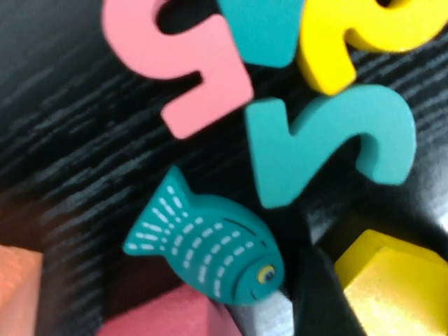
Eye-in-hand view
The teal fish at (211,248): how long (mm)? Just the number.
39
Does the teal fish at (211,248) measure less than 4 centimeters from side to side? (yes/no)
Yes
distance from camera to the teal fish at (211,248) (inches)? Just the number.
4.1
